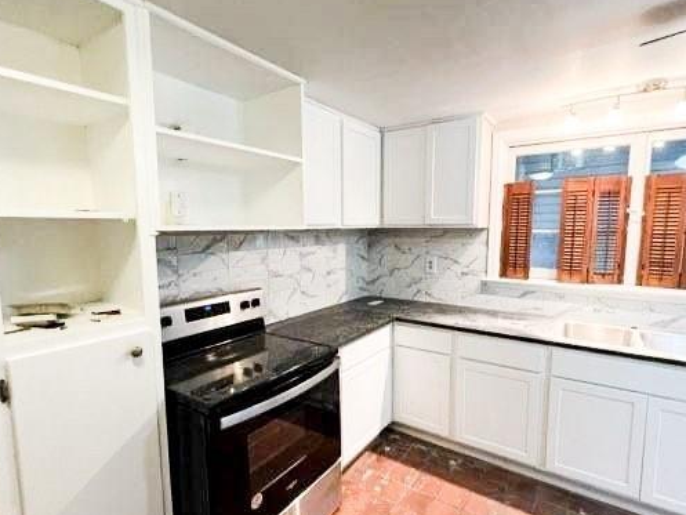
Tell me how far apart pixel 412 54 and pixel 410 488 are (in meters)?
2.19

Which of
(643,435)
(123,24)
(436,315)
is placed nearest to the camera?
(123,24)

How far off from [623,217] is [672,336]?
2.48ft

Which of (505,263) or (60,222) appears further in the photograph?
(505,263)

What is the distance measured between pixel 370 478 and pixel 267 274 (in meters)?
1.34

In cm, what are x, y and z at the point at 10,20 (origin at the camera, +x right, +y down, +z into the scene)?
(-106, -76, 126)

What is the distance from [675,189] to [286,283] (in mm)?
2406

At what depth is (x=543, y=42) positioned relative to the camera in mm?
1404

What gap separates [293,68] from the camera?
171 centimetres

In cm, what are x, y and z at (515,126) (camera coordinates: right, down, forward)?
(121, -91, 246)

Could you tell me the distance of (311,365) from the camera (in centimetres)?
158

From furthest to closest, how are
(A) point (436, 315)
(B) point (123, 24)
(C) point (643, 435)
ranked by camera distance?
(A) point (436, 315) > (C) point (643, 435) > (B) point (123, 24)

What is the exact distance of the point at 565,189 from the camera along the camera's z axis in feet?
7.74

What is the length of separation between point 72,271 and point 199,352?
60 cm

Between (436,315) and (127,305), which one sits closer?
(127,305)

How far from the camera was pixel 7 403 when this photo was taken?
1.00m

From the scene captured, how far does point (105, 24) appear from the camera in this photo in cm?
128

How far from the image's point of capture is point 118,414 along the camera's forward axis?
1.19 metres

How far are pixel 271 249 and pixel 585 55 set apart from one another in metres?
1.84

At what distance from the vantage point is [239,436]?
1275 mm

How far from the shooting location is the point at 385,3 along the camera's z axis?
120 cm

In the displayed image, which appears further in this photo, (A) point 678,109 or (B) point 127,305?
(A) point 678,109

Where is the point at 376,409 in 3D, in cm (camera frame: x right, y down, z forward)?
(22, 97, 225)
